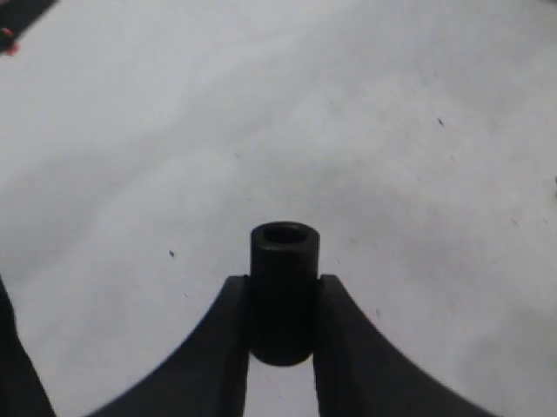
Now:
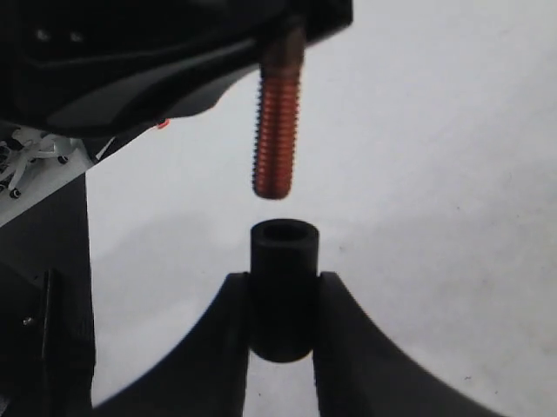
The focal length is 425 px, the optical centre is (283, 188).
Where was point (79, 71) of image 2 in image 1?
moved
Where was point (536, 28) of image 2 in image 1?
out of view
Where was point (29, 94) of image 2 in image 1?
moved
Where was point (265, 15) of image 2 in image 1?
moved
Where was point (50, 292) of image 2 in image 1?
out of view
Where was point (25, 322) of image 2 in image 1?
out of view
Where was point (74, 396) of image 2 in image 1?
out of view
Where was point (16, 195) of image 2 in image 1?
out of view
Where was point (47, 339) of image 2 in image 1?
out of view
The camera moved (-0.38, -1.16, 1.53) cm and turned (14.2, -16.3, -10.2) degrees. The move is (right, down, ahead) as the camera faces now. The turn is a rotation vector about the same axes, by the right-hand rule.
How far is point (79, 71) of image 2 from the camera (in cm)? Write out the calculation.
Same point in image 1: it moved, so can't triangulate
Estimated depth ≈ 7.7 cm
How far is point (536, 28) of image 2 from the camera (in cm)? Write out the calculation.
Same point in image 1: out of view, so can't triangulate
Estimated depth ≈ 37.6 cm
